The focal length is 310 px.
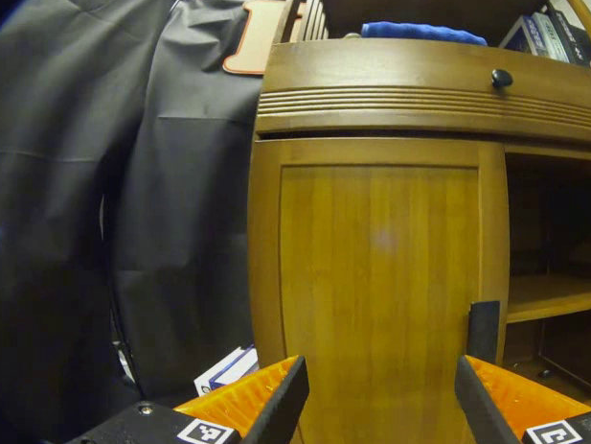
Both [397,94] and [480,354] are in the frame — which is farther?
[397,94]

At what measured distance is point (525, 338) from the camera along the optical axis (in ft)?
1.69

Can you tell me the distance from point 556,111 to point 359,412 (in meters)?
0.46

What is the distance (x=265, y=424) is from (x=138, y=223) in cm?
60.6

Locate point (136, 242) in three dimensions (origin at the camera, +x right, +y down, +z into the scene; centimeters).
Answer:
(-34.5, 4.6, 59.2)

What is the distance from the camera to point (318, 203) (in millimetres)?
294

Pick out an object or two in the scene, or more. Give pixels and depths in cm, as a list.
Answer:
- wooden shoe cabinet (443,110): 26.8 cm
- blue cloth (422,30): 30.2 cm
- black knob (502,78): 23.9 cm
- box (227,369): 38.6 cm
- inner shelf (573,294): 26.1 cm

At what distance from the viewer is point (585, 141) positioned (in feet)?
0.73

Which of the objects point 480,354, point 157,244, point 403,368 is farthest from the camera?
point 157,244

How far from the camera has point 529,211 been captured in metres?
0.53

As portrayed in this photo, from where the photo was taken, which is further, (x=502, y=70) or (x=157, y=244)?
(x=157, y=244)

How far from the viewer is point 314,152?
29.6 cm

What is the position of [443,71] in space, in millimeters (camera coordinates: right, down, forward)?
(152, -194, 274)

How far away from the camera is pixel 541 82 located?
242 mm

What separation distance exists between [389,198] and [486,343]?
0.596ft

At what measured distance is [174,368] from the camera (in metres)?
0.61

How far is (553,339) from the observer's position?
1.473ft

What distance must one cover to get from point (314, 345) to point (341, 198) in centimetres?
16.9
